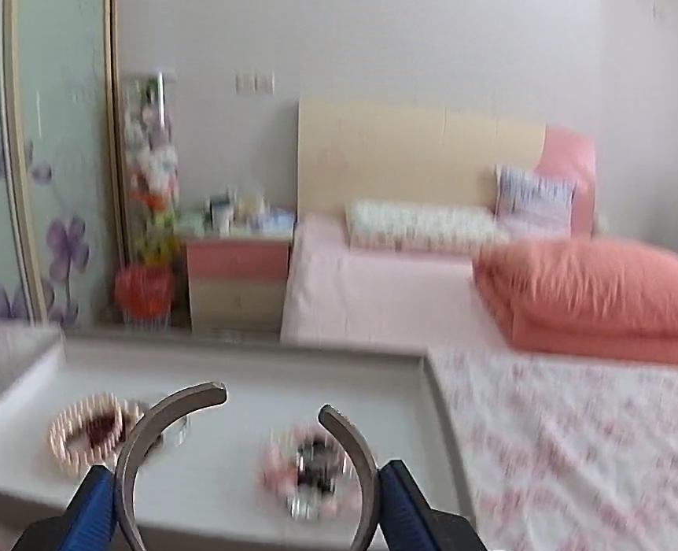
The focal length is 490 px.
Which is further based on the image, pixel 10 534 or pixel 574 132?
pixel 574 132

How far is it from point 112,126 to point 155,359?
6.834 feet

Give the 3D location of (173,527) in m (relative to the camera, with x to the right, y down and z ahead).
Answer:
(-0.074, 0.116, 0.193)

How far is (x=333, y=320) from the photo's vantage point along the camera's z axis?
1.255 m

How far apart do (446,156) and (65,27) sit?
1.732 metres

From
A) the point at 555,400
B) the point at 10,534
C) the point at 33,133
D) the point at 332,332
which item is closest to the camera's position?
the point at 10,534

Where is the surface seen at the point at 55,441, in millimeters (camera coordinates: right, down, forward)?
(-185, 107, 267)

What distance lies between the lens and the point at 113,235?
7.168 ft

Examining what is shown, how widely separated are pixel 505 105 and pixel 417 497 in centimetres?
240.7

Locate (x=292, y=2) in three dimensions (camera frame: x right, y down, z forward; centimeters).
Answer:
(-15.3, -127.8, 200.8)

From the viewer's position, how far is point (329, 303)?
1.368 meters

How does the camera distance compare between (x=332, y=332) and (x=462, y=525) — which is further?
(x=332, y=332)

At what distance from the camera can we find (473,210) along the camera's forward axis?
2196 mm

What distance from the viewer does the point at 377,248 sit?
1829 mm

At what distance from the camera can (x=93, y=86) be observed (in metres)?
1.872

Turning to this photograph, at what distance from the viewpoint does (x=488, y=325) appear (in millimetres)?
1311

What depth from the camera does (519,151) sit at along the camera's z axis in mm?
2181

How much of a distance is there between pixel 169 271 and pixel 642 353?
1865 mm

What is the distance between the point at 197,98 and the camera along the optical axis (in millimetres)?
2121

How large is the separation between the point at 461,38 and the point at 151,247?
5.805ft

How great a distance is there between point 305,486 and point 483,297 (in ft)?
4.292

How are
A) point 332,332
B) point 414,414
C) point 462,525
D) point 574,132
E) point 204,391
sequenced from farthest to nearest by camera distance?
point 574,132 > point 332,332 > point 414,414 > point 204,391 > point 462,525
